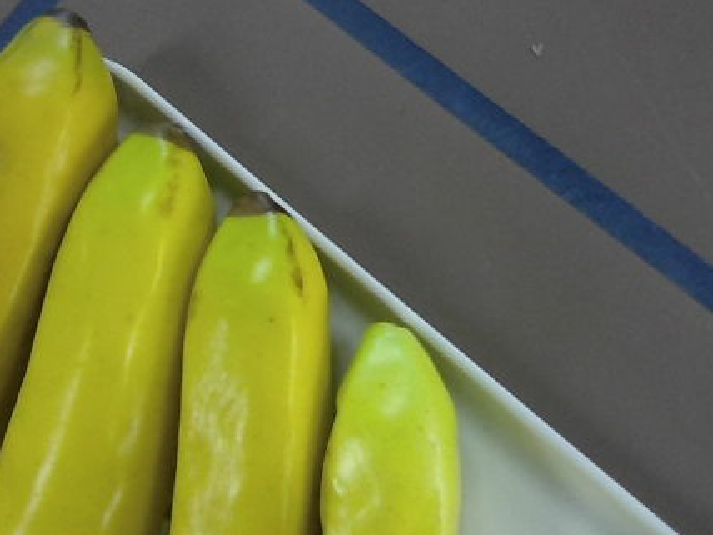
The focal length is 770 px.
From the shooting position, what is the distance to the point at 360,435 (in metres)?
0.174

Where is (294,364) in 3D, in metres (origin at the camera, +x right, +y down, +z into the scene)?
(-0.014, 0.022, 0.175)

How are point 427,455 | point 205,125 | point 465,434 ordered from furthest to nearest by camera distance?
point 205,125 → point 465,434 → point 427,455

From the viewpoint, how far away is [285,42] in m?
0.222

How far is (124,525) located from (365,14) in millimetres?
148

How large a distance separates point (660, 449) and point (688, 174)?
0.234ft

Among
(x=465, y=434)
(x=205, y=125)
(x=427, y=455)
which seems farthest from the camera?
(x=205, y=125)

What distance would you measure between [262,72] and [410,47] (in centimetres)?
4.3

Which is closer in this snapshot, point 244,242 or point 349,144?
point 244,242

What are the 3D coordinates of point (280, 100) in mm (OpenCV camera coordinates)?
(-22, -48, 220)

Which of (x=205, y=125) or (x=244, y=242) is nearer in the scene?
(x=244, y=242)

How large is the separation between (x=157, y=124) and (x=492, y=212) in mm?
91

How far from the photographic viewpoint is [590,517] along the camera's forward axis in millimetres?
193

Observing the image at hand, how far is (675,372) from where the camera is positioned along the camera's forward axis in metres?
0.197

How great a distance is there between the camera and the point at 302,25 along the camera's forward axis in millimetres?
222

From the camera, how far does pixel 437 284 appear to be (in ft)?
0.682

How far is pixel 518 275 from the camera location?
20.5 cm

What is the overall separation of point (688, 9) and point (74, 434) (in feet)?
0.625

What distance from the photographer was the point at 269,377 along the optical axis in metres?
0.173

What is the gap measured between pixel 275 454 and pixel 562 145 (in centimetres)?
11.0

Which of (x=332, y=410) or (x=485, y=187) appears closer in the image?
(x=332, y=410)

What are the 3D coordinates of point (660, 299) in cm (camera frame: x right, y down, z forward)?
(7.8, 0.8, 20.0)

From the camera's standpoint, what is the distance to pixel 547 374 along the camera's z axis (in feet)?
0.660
